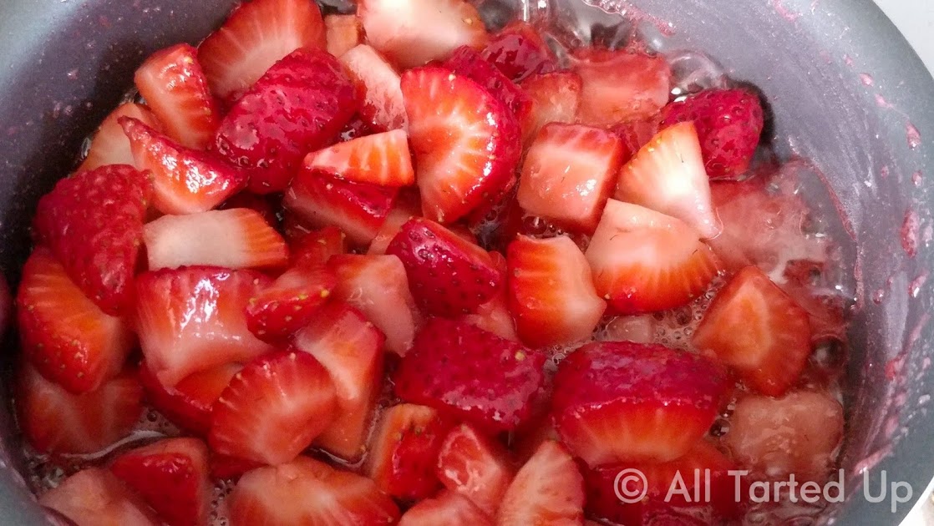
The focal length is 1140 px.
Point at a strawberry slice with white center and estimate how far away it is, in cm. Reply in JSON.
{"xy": [458, 142], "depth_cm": 21.1}
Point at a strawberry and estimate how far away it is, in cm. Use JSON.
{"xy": [634, 402], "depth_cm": 19.0}
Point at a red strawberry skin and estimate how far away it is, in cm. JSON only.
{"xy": [97, 231], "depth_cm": 19.4}
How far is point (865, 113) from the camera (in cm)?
20.0
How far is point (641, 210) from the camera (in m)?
0.213
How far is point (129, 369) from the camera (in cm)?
20.7
